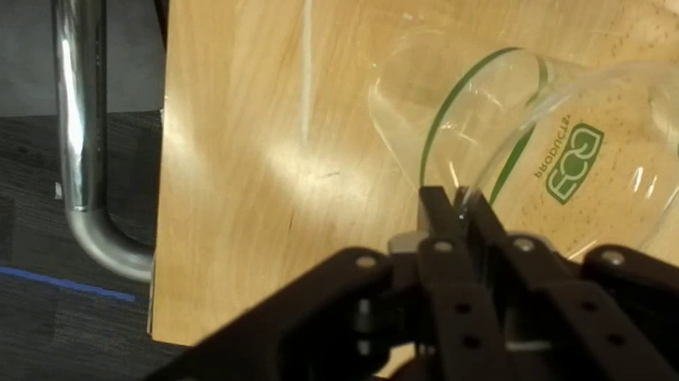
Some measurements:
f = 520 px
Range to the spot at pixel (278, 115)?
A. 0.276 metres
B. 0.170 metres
A. 0.276 metres
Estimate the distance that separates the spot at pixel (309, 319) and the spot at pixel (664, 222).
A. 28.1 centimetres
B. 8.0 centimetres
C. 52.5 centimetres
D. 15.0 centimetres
A. 28.1 centimetres
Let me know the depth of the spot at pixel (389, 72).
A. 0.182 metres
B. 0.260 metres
B. 0.260 metres
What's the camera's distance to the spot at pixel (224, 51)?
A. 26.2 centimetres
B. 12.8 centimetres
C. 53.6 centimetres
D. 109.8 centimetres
A. 26.2 centimetres
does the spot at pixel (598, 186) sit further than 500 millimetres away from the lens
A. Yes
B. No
B. No
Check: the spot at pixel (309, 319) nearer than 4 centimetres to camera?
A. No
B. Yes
A. No
